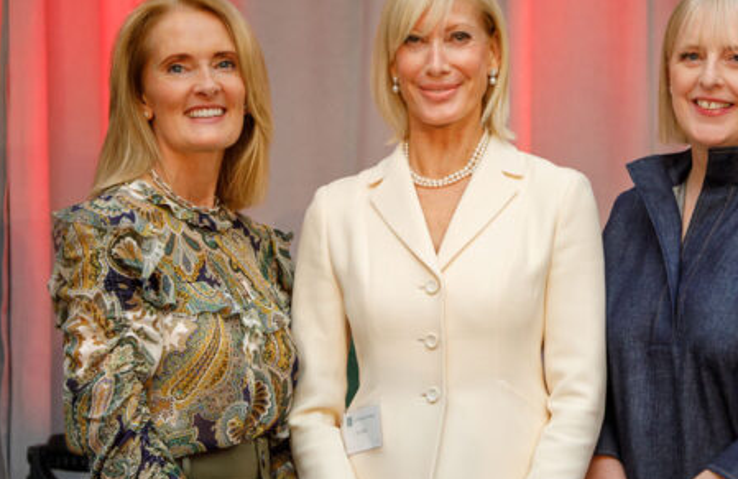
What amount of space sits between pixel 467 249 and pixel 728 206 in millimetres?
428

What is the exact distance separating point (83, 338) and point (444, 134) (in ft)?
2.29

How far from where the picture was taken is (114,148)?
2.07 m

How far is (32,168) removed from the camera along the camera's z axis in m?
5.08

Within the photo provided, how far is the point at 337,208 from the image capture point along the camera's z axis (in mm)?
2120

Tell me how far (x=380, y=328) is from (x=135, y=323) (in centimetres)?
39

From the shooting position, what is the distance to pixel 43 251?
5125mm

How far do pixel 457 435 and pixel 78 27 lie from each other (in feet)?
12.0

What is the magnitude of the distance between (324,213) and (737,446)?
30.5 inches

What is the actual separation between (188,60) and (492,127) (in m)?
0.52

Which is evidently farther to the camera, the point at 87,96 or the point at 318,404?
the point at 87,96

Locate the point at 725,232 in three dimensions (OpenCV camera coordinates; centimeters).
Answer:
(57, -1, 196)

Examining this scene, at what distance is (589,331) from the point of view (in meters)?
1.98

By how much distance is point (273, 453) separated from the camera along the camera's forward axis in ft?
6.81

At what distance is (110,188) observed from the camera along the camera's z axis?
2.00m

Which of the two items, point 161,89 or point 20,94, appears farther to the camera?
point 20,94

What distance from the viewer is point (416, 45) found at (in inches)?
81.6

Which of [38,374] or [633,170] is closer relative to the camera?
[633,170]

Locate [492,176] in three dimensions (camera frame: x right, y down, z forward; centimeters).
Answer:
(20, -10, 206)

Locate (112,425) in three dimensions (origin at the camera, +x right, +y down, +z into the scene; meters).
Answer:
(-0.37, 0.27, 1.82)

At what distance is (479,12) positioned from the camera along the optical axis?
6.80 feet
